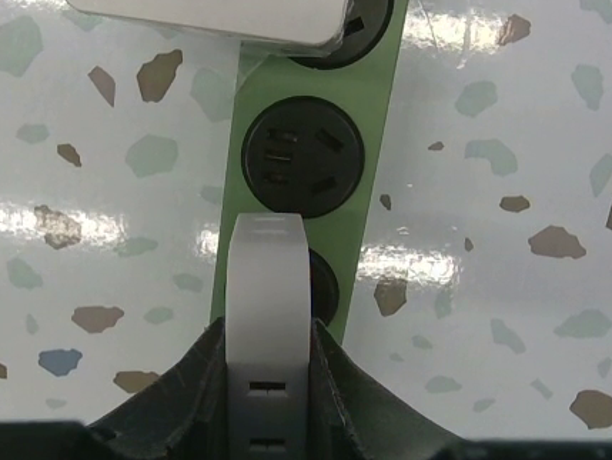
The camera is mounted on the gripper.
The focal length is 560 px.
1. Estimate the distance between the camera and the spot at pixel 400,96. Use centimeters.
19.5 centimeters.
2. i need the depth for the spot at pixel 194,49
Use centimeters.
19.1 centimeters.
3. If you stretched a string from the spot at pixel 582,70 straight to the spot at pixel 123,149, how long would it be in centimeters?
15.9 centimeters.
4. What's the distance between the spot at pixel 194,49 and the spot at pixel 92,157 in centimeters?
5.3 centimeters.
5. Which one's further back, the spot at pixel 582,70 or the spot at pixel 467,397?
The spot at pixel 467,397.
